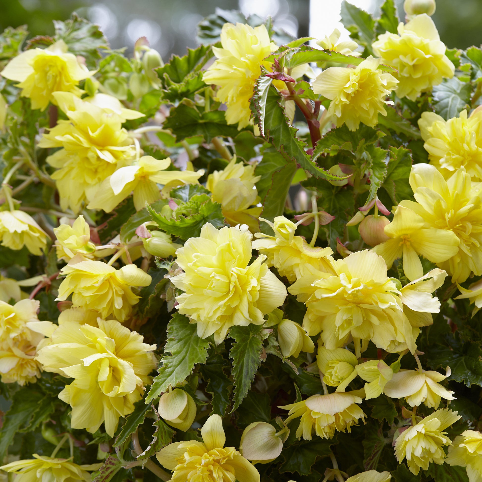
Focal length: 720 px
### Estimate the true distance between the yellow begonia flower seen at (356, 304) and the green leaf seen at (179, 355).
Somewhere around 110 mm.

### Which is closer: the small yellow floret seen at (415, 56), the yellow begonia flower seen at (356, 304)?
Should be the yellow begonia flower.

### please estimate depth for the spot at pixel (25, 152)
About 621 mm from the camera.

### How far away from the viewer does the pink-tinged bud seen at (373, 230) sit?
Its depth is about 450 mm.

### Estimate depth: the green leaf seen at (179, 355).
Maybe 433 mm.

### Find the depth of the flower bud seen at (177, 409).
Roughly 429 mm from the viewpoint.

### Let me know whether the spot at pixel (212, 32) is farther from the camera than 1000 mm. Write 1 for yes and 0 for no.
0

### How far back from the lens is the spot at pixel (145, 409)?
Somewhere near 455 mm.

